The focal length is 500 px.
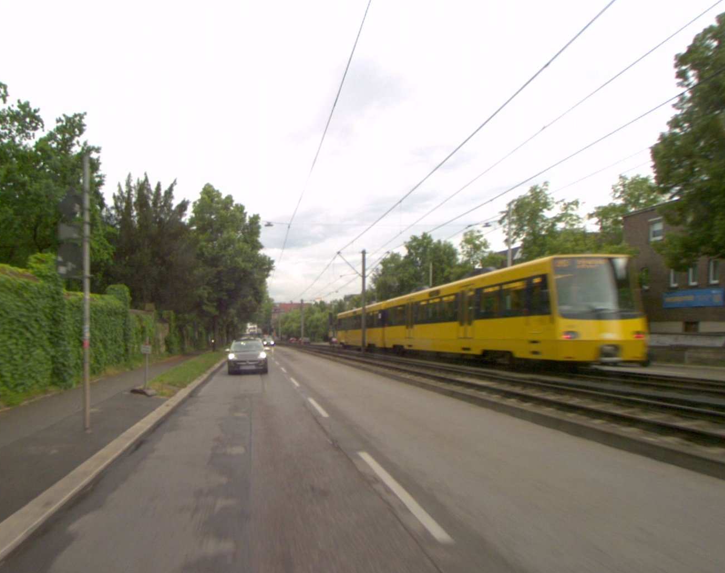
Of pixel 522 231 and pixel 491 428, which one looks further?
pixel 522 231

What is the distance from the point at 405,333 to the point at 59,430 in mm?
22692

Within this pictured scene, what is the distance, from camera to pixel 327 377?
18810 mm

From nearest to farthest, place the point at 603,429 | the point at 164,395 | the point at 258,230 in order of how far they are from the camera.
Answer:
1. the point at 603,429
2. the point at 164,395
3. the point at 258,230

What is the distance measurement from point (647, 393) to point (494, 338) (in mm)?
6289

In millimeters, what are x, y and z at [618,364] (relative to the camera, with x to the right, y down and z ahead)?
(6095, 2032, 14233)

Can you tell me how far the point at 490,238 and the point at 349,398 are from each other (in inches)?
1968

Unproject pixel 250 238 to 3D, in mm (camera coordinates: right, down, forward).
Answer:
(-9261, -3872, 39564)

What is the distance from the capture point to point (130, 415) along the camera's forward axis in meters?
9.32

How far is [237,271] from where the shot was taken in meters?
37.7

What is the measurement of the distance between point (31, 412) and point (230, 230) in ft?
100

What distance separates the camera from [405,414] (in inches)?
405

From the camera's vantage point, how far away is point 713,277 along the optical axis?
113 ft

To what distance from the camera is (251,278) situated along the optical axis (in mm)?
38523

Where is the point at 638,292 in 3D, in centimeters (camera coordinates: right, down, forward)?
(736, 28, 1627)

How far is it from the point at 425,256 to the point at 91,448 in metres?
72.8

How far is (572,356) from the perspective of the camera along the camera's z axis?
48.6 feet

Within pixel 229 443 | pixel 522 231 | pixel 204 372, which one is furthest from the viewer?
pixel 522 231

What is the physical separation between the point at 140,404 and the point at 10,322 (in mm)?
3373

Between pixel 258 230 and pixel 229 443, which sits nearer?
pixel 229 443

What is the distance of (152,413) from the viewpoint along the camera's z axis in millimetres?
9999

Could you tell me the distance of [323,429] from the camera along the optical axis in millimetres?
8806

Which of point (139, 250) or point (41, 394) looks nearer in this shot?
point (41, 394)
